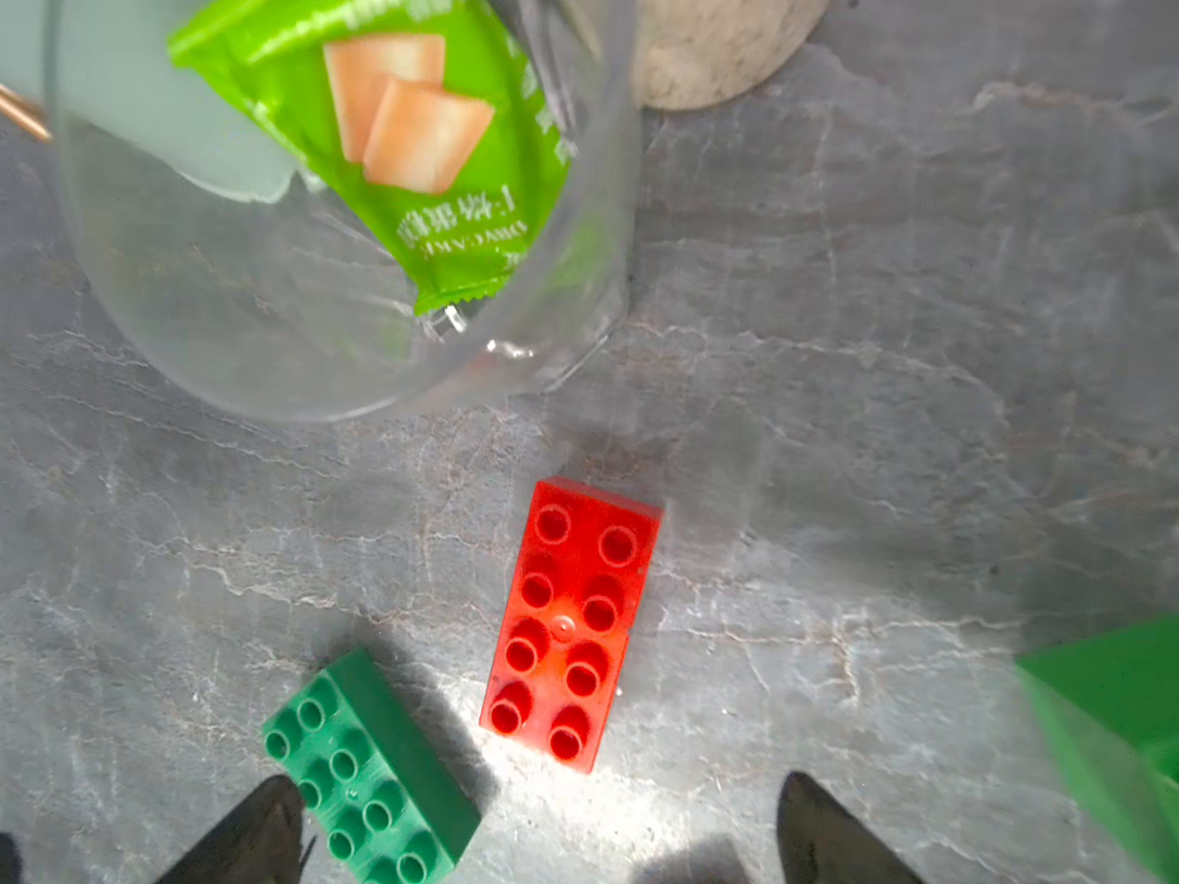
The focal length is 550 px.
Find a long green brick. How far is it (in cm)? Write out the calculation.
Location: (389, 804)
Endpoints: (303, 689), (437, 881)
Apparent span = √((437 − 303)² + (881 − 689)²) = 234 px
Real span ≈ 6.2 cm
Distance from the camera = focal length × real span / apparent span = 550 × 6.2 / 234 = 14.6 cm
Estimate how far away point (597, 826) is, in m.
0.158
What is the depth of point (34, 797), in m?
0.227
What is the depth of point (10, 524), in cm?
21.8
